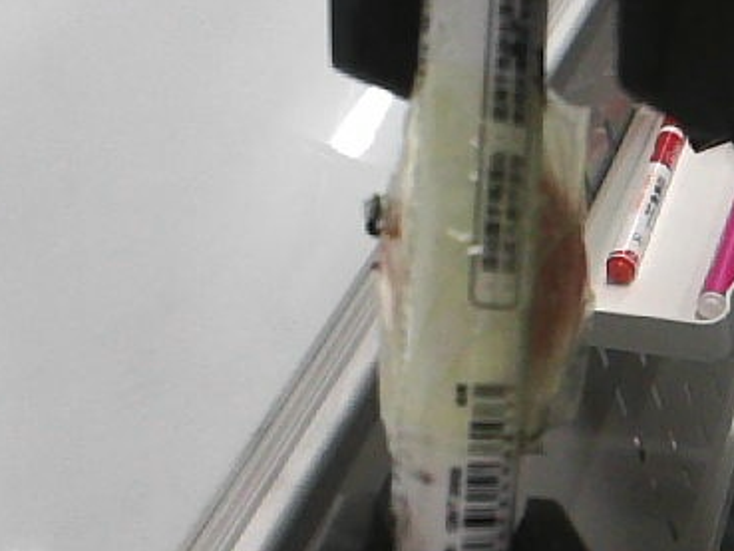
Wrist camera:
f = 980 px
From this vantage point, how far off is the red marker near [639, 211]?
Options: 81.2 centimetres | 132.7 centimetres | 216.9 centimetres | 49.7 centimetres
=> 49.7 centimetres
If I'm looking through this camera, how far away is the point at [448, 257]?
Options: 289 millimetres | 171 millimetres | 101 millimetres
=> 101 millimetres
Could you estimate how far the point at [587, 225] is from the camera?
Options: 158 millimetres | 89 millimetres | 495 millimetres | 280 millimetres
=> 495 millimetres
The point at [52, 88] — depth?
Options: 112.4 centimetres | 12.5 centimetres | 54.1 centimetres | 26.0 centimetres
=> 26.0 centimetres
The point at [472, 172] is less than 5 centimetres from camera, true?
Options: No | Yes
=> No
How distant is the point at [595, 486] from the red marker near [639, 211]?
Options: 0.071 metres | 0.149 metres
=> 0.149 metres
